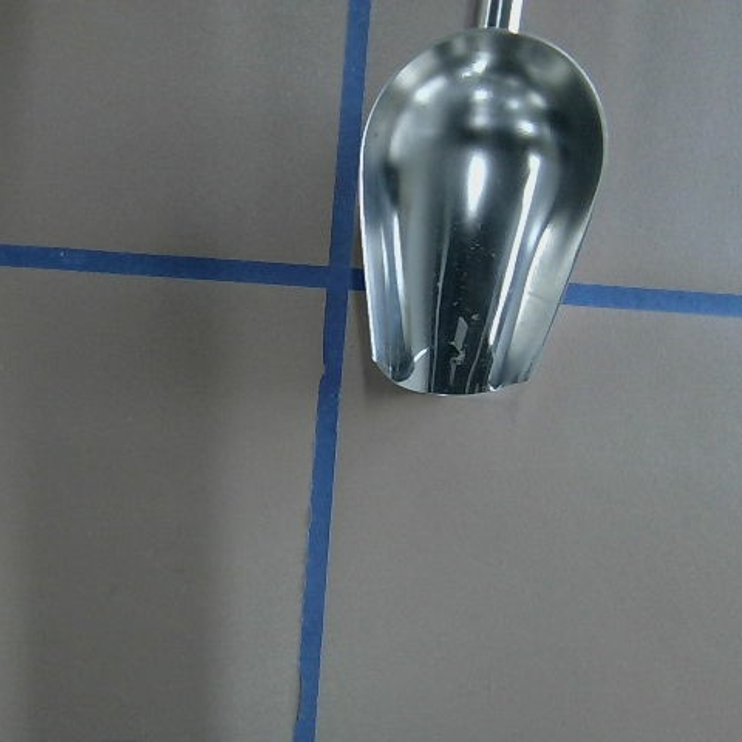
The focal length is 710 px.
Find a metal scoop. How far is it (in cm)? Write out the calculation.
Position in the image: (481, 215)
Edge pixels: (359, 197), (594, 197)
Apparent span = 594 - 359 = 235 px
Physical span ≈ 9.4 cm
Distance from the camera = focal length · physical span / apparent span = 710 · 9.4 / 235 = 28.4 cm
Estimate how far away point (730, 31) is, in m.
0.321
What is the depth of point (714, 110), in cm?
32.2
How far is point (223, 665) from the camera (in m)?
0.327
